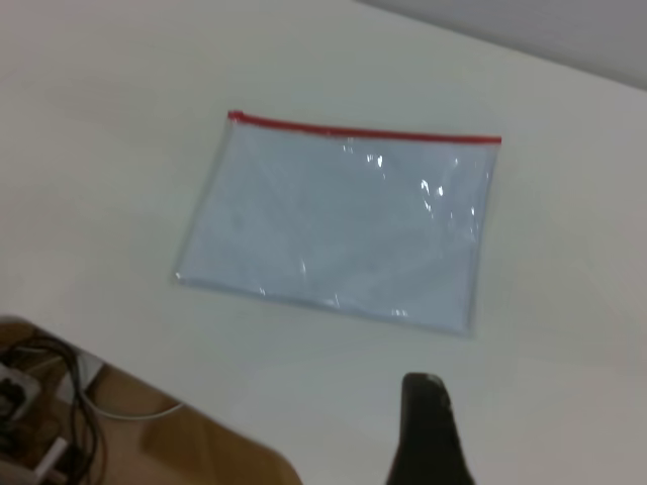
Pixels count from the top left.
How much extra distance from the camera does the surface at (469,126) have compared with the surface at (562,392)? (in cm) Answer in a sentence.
The distance from the camera to the surface at (469,126) exceeds that to the surface at (562,392) by 15.1 centimetres.
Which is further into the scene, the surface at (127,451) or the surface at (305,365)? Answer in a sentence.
In this photo, of the surface at (127,451) and the surface at (305,365), the more distant one is the surface at (127,451).
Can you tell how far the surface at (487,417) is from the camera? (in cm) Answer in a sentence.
From the lens, the surface at (487,417) is about 56.6 centimetres away.
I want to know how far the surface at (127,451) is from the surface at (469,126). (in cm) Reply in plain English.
Straight-line distance, the surface at (127,451) to the surface at (469,126): 105.4 centimetres.
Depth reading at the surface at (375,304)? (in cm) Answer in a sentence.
From the lens, the surface at (375,304) is about 62.6 centimetres away.
